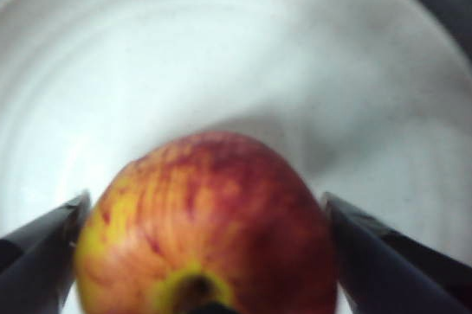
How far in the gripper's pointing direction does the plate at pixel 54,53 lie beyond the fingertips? Still 22 mm.
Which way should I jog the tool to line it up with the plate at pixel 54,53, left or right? I'd say left.
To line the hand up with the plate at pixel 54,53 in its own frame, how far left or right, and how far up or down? Go 53 mm left and 48 mm up.
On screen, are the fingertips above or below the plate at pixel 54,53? The fingertips appear below the plate at pixel 54,53 in the photo.
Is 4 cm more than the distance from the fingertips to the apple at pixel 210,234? nope
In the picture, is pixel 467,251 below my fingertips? Yep.
